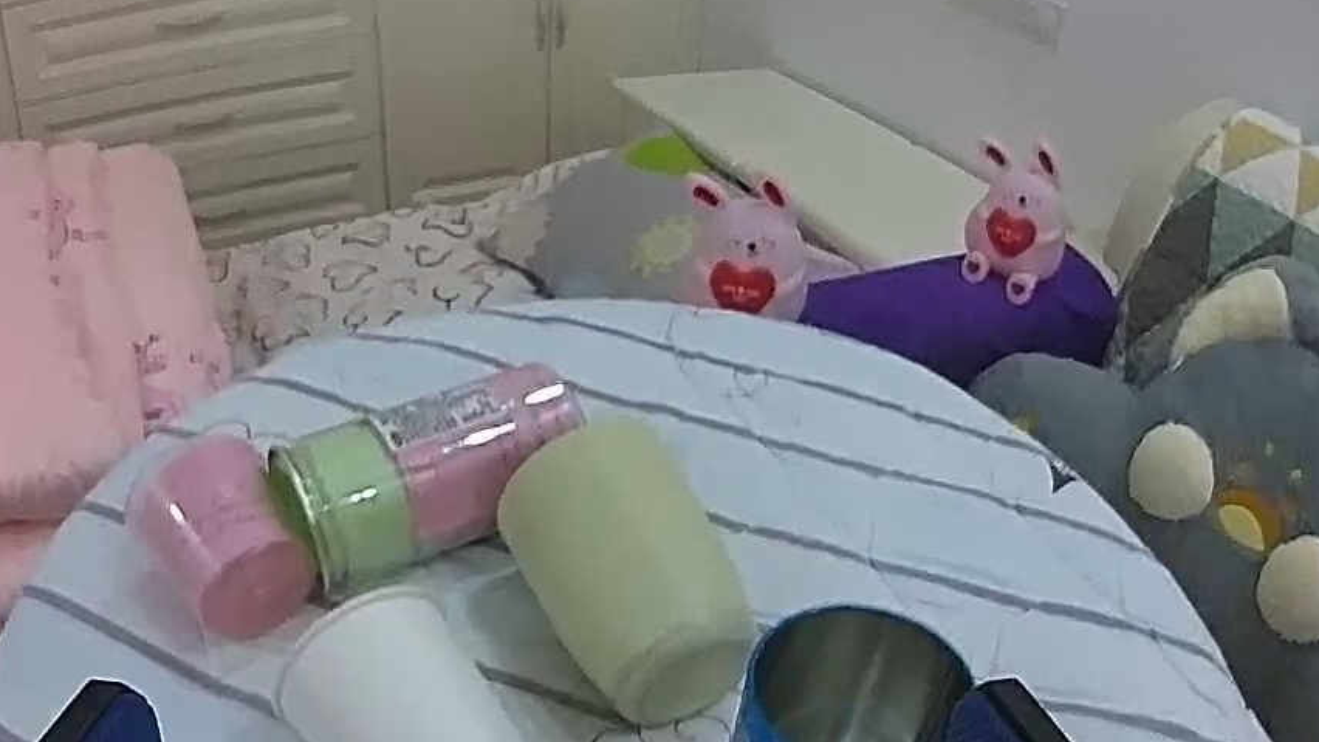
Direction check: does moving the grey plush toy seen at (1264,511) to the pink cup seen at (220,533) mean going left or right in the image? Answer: left
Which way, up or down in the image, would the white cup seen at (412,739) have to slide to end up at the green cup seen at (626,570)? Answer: up
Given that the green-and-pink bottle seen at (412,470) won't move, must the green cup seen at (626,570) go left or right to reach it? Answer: left
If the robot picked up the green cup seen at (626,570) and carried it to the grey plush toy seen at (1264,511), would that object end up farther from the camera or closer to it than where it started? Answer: farther
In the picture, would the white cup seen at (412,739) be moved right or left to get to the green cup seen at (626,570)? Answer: right
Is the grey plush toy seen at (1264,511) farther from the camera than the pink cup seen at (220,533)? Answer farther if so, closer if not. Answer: farther
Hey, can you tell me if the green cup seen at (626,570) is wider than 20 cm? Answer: nope
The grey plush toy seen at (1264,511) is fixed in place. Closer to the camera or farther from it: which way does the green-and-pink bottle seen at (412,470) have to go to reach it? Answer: farther
